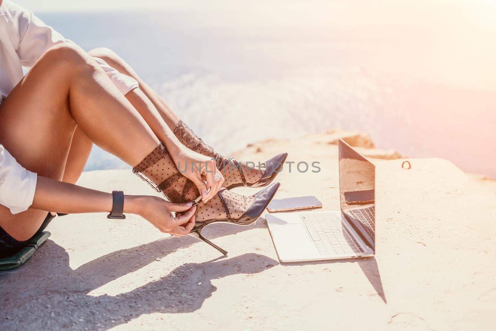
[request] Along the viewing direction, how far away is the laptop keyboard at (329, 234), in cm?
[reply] Roughly 123.4 cm.
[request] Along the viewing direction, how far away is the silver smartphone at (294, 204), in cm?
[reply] Roughly 142.3 cm.
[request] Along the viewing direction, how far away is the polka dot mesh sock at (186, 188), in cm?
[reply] Roughly 114.5 cm.
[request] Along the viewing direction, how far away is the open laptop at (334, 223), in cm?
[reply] Roughly 127.8 cm.
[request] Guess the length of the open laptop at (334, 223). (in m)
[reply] I make the open laptop at (334, 223) about 0.281 m.
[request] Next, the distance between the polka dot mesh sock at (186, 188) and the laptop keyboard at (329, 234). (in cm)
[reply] They're about 34.8 cm apart.
